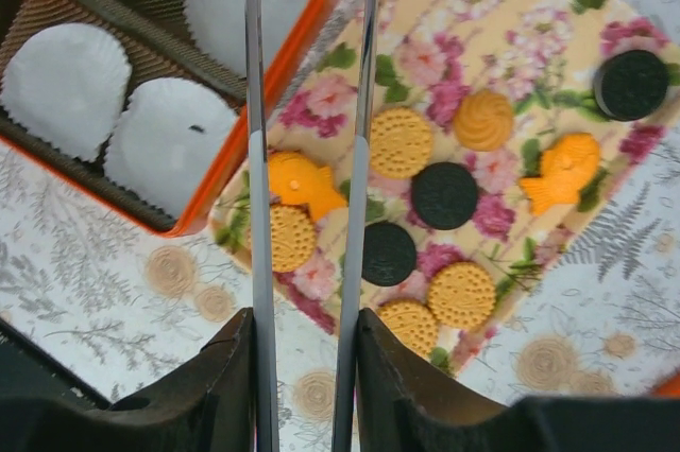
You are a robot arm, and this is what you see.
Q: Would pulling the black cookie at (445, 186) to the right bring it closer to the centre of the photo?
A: No
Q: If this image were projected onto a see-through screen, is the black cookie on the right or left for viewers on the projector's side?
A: Right
